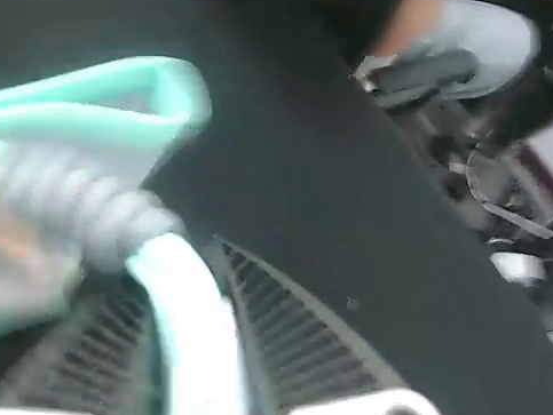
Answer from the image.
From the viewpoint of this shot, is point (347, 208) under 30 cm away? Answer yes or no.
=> No.
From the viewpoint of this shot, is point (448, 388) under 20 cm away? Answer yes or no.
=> No.
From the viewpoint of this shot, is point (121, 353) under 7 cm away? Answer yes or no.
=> No.
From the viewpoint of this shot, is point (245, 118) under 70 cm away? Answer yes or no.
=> Yes.
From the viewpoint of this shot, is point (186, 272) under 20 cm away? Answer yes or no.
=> Yes.
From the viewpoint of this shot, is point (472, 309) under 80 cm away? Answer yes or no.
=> Yes.
